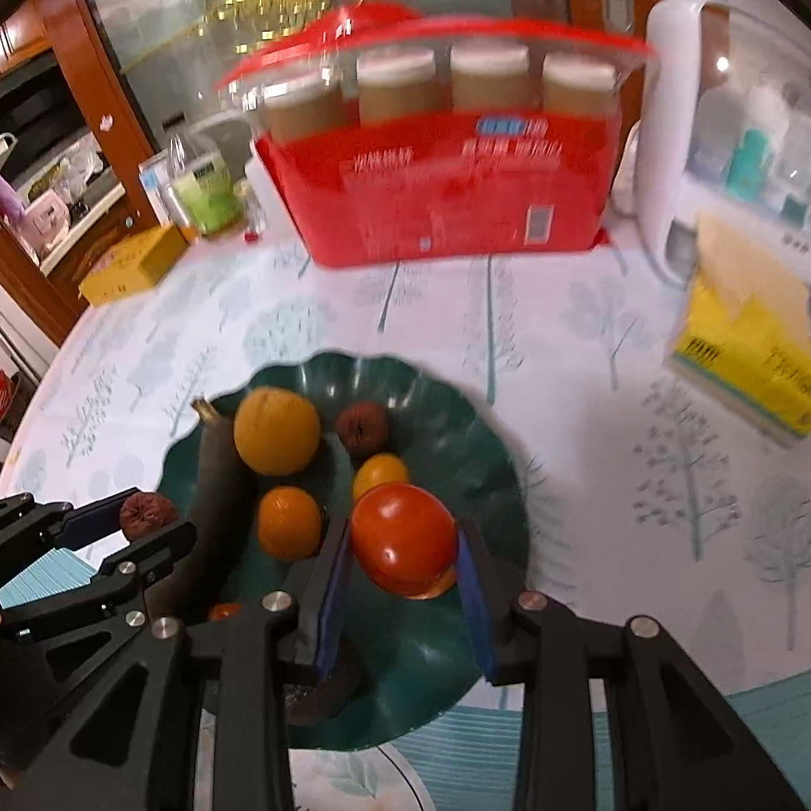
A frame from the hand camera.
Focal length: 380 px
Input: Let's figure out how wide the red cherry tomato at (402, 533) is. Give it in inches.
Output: 1.4
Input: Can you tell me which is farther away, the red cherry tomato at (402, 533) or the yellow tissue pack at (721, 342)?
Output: yellow tissue pack
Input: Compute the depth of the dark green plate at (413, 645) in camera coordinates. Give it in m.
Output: 0.173
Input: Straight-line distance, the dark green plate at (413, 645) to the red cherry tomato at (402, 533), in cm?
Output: 10.2
